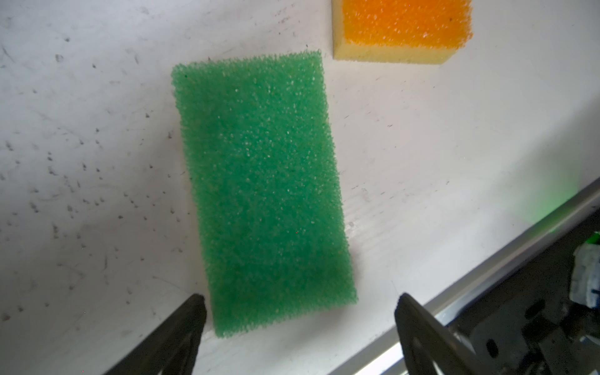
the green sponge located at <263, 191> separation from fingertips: 50mm
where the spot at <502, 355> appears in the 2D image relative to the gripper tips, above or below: below
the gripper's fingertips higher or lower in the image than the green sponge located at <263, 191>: lower
